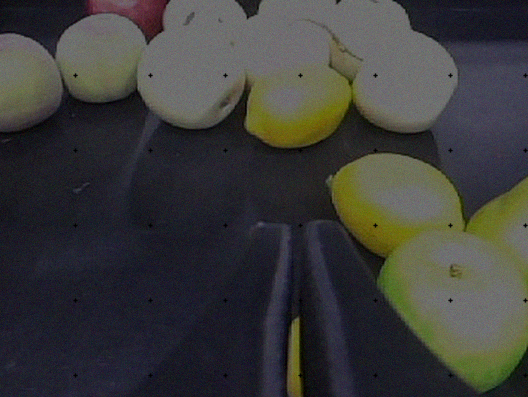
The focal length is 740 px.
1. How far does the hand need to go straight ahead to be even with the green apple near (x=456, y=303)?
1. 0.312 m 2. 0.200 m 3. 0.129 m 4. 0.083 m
2
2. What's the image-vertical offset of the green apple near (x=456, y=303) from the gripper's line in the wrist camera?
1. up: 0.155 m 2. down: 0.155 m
2
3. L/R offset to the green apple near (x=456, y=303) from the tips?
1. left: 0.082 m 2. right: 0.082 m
2
